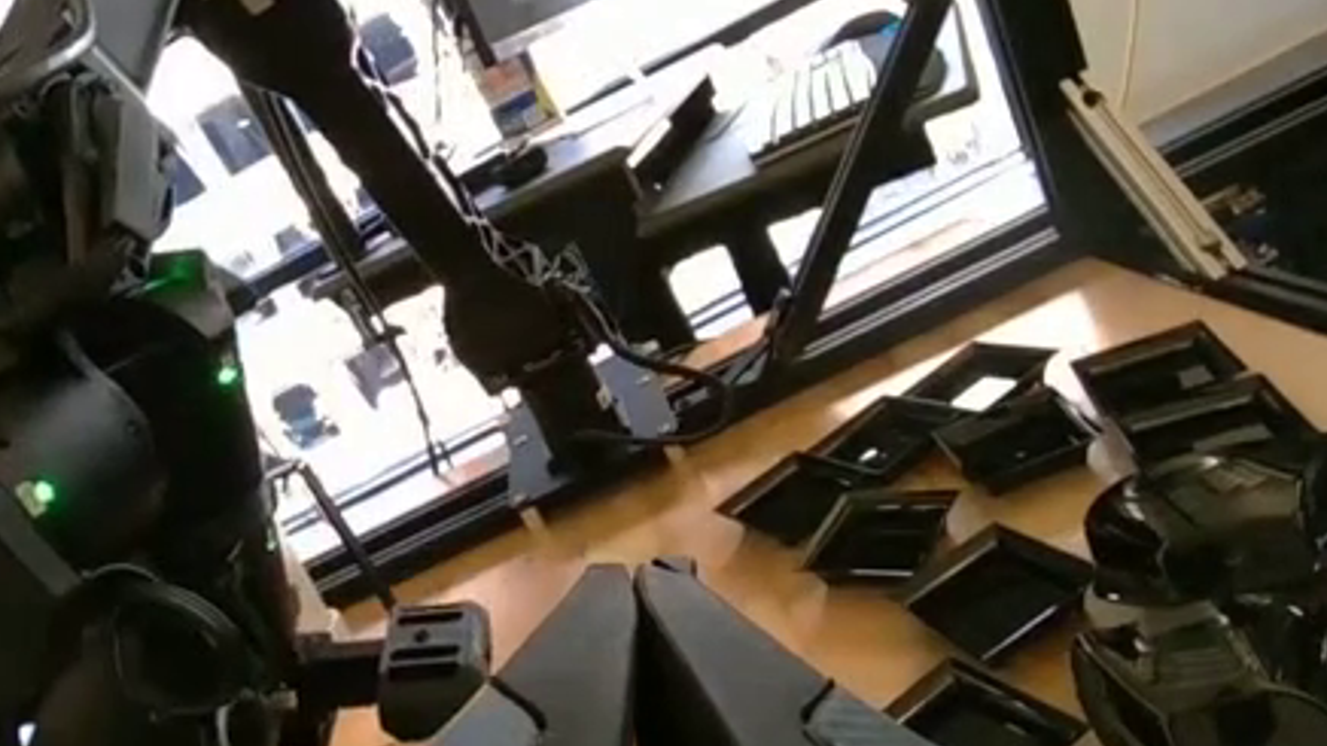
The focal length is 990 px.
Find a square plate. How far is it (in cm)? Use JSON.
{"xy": [993, 592], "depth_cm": 39.0}
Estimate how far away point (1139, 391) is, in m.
0.461
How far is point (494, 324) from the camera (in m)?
0.623
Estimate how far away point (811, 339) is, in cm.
68.2
